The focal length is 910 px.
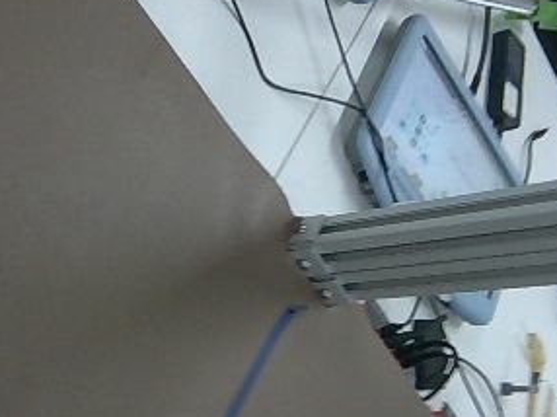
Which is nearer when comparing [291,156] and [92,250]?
[92,250]

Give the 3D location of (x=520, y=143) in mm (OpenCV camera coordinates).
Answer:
(324, -87, 1228)

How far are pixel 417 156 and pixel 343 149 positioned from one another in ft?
0.333

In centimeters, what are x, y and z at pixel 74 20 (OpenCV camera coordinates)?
(-11.9, -10.9, 52.6)

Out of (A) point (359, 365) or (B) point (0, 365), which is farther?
(A) point (359, 365)

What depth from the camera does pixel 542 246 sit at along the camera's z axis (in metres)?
0.539

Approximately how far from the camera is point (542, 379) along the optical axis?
3.954 feet

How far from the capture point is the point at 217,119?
0.608 metres

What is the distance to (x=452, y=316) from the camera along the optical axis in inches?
40.86

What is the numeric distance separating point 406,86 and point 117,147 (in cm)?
49.2

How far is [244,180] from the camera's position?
2.041 ft

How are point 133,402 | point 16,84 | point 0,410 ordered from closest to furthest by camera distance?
point 0,410
point 16,84
point 133,402

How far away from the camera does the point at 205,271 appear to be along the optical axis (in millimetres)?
583

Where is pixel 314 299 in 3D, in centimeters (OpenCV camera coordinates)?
(2.6, 6.7, 66.5)

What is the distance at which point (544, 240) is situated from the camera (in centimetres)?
53.5

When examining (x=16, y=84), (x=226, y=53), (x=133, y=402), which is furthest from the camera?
(x=226, y=53)

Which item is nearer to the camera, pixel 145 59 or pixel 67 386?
pixel 67 386

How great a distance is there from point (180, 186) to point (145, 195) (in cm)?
3.2

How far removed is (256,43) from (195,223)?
0.289m

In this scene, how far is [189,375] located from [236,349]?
4.7 cm

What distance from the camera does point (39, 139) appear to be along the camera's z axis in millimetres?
495

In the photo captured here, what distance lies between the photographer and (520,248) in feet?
1.795

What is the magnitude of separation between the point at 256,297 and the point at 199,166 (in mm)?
99
